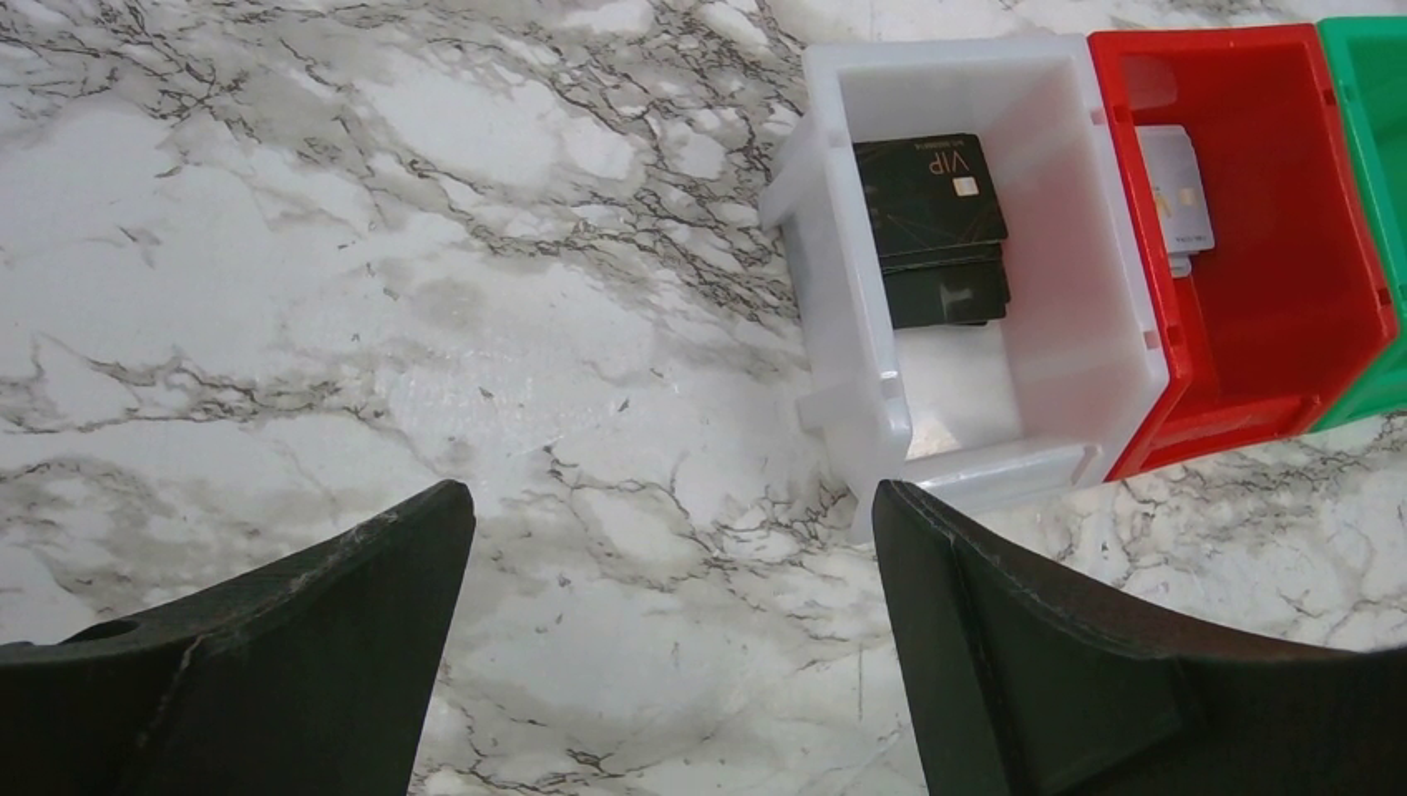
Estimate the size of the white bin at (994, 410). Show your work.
Real size ≈ 18.6 cm
Edges: (898, 43), (1011, 503)
Apparent size = √((1011 - 898)² + (503 - 43)²) = 474 px
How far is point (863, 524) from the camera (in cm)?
30.0
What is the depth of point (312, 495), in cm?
26.9
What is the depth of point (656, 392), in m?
0.303
